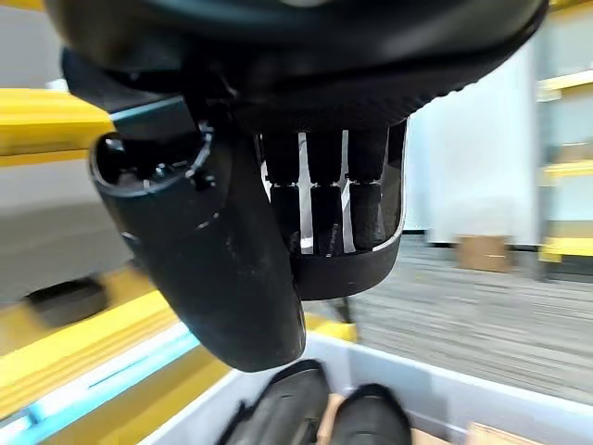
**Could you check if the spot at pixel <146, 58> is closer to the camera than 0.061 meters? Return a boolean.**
True

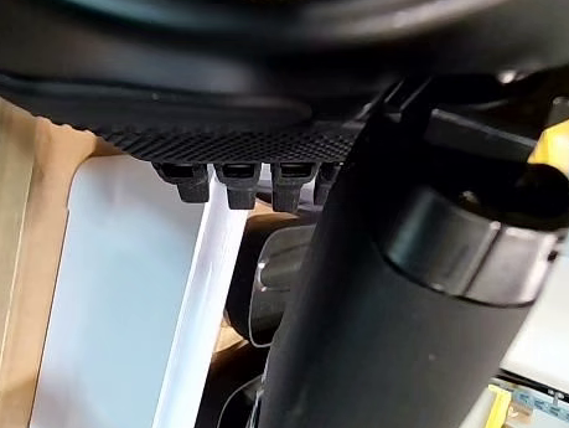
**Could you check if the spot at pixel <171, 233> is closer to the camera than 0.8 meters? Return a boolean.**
True

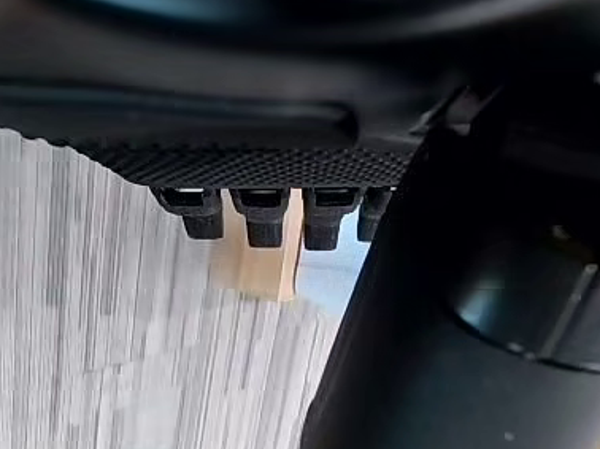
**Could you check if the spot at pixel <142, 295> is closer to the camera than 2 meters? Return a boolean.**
True

